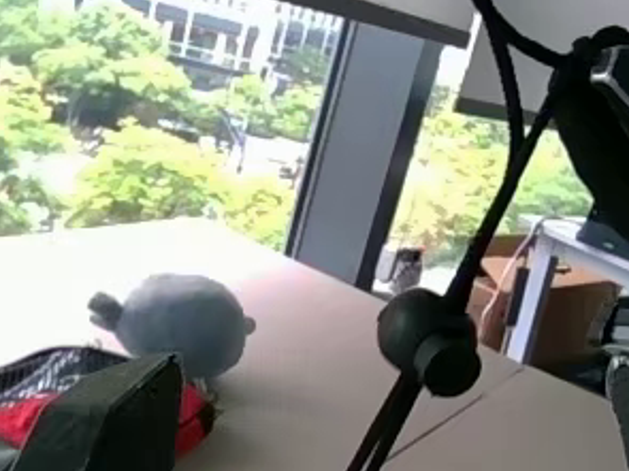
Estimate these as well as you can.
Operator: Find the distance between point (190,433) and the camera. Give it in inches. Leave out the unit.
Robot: 17
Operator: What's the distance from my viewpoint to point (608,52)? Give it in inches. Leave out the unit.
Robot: 4
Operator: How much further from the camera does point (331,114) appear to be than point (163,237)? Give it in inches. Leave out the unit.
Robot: 32
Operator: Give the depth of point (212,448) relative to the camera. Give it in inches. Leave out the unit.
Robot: 18
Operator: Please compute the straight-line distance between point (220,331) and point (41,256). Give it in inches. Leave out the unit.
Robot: 10
